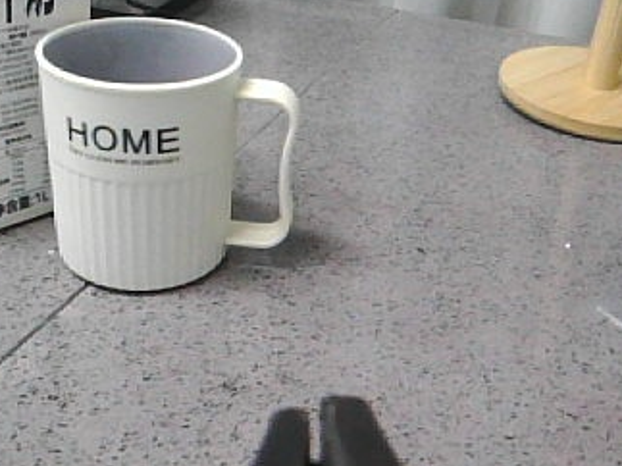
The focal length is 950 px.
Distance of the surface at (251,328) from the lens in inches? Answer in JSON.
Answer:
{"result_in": 15.3}
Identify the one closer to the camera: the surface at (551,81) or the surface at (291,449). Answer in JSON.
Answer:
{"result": "surface at (291,449)"}
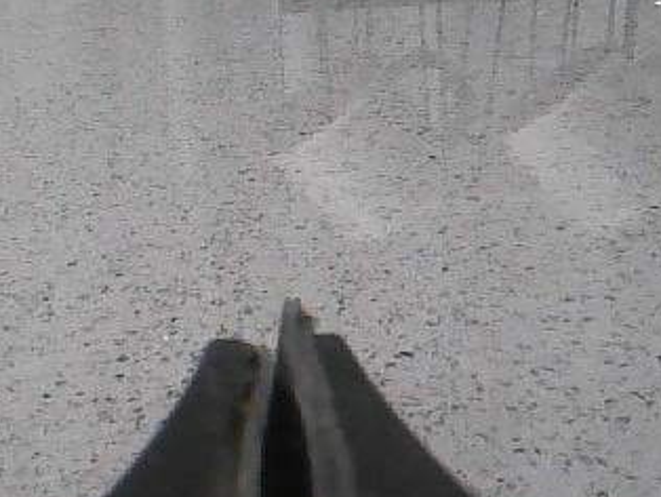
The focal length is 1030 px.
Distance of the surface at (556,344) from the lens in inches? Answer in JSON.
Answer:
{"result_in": 10.5}
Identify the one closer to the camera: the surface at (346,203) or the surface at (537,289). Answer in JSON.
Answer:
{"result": "surface at (537,289)"}
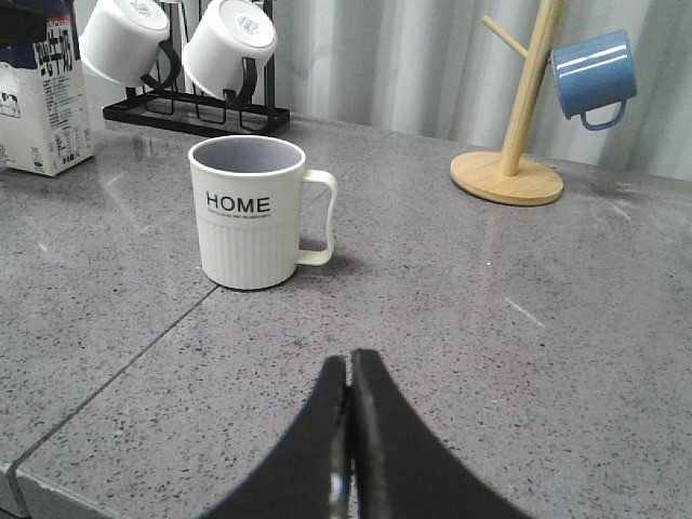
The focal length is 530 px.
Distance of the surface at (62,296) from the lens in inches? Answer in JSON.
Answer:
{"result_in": 15.1}
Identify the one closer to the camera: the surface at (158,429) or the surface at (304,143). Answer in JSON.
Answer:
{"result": "surface at (158,429)"}
